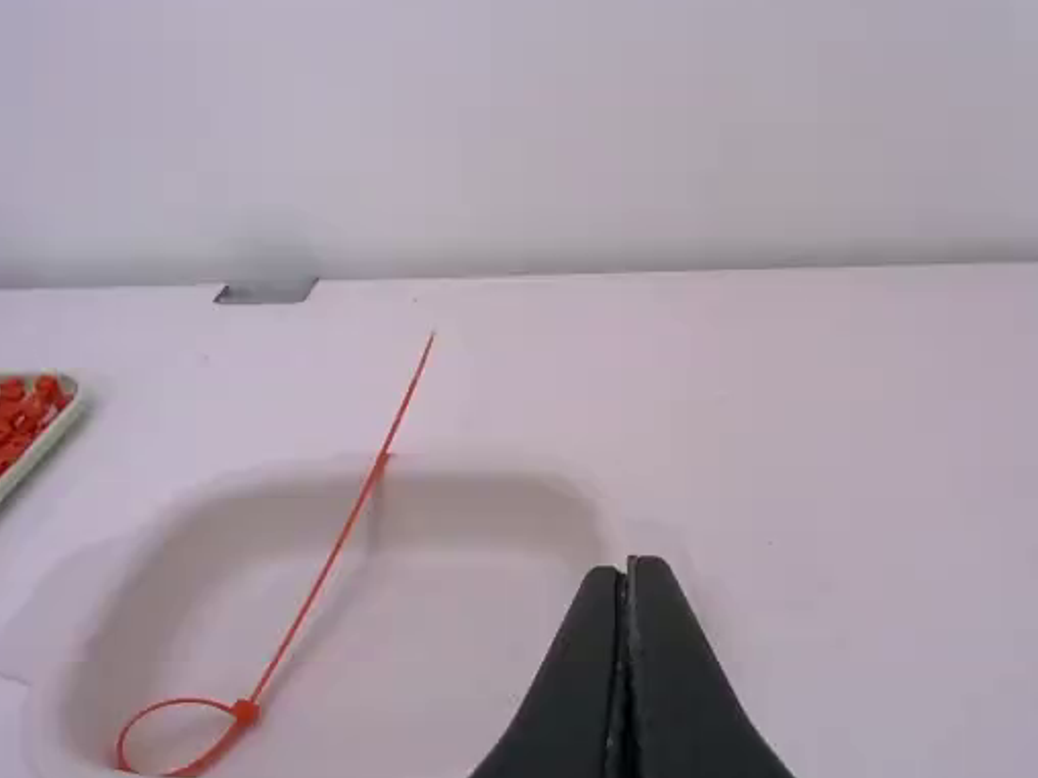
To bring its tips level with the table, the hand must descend 19 cm.
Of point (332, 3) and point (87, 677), point (332, 3) is higher.
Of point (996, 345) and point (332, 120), point (996, 345) is lower.
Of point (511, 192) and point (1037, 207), point (1037, 207) is lower.
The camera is 27 cm above the table.
